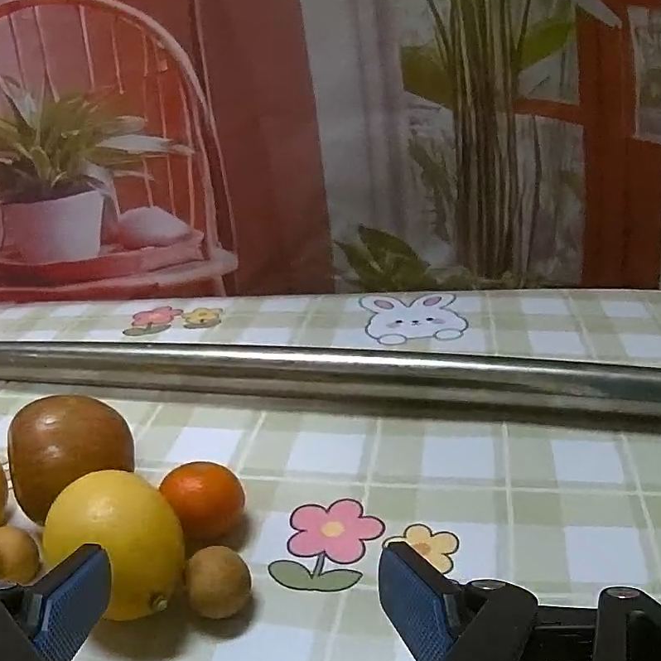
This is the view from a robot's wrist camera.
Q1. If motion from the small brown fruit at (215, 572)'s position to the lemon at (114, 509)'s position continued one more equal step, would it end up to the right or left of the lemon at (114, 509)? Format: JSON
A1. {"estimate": "left"}

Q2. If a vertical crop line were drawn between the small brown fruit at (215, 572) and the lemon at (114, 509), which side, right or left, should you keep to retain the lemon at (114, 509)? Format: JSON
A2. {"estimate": "left"}

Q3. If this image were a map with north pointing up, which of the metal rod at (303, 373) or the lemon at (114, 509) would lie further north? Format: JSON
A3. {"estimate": "the metal rod"}

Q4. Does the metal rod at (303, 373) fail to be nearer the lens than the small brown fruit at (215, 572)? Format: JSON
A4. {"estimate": "yes"}

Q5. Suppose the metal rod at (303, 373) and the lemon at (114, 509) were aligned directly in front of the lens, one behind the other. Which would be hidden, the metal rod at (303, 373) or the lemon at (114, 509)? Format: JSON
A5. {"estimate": "the metal rod"}

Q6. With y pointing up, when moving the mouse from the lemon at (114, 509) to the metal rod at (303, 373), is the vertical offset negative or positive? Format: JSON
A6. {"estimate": "positive"}

